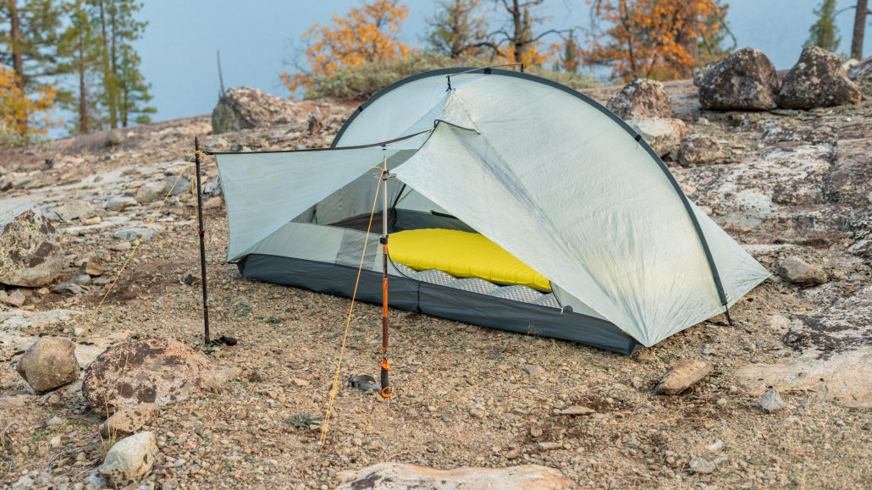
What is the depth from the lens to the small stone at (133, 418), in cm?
364.1
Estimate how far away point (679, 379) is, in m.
4.289
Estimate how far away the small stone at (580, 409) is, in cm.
408.6
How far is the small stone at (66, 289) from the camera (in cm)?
646.9
